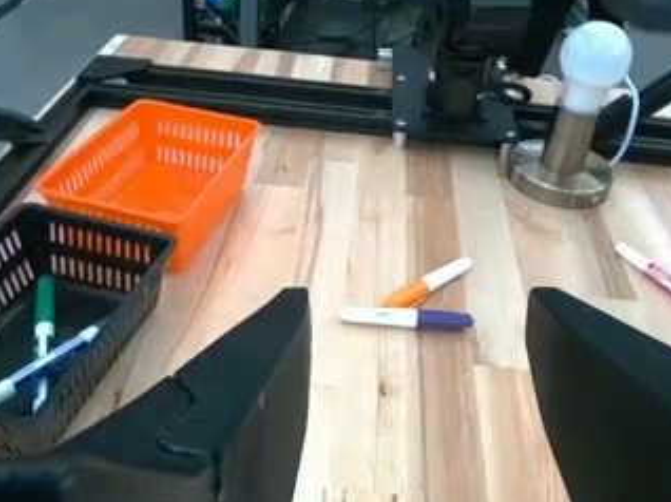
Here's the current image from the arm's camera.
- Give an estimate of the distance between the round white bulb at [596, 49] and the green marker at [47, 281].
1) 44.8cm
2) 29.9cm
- 1) 44.8cm
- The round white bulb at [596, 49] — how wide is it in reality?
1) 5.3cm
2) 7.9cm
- 1) 5.3cm
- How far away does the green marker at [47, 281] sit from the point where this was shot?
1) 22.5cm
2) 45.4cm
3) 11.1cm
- 2) 45.4cm
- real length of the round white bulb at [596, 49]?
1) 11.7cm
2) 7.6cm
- 2) 7.6cm
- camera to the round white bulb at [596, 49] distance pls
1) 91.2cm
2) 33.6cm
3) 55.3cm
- 3) 55.3cm
